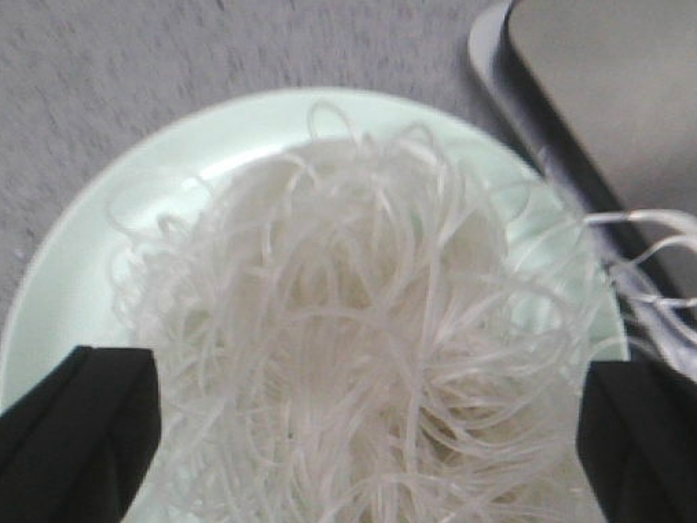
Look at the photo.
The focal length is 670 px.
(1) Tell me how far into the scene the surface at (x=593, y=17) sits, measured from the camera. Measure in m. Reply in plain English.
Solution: The distance between the lens and the surface at (x=593, y=17) is 0.23 meters.
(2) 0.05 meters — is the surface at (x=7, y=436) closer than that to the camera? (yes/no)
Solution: no
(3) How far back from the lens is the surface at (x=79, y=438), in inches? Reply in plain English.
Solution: The surface at (x=79, y=438) has a depth from the camera of 3 inches.
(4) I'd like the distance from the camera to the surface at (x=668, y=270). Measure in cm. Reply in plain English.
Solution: The surface at (x=668, y=270) appears at a camera distance of 20 centimeters.
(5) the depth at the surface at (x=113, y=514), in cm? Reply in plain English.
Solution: The surface at (x=113, y=514) has a depth from the camera of 9 centimeters.
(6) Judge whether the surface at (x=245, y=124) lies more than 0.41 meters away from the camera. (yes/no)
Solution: no
